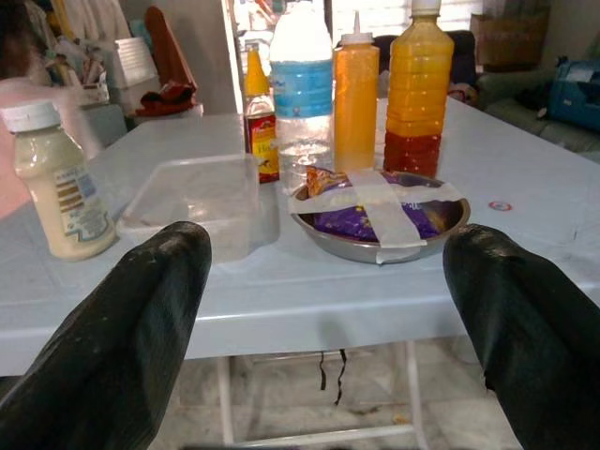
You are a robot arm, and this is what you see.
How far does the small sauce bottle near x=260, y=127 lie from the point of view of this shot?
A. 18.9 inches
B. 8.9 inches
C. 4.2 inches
A
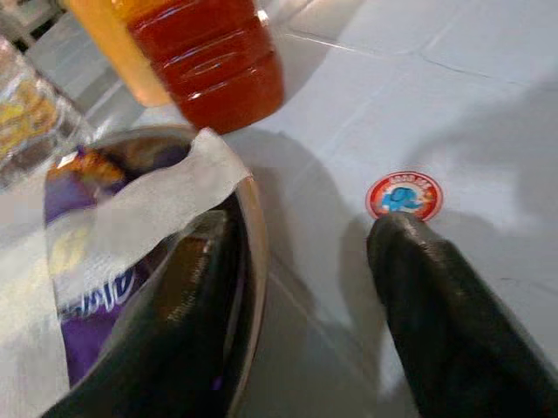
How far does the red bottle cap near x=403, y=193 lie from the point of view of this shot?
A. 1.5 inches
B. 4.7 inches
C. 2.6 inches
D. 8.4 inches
B
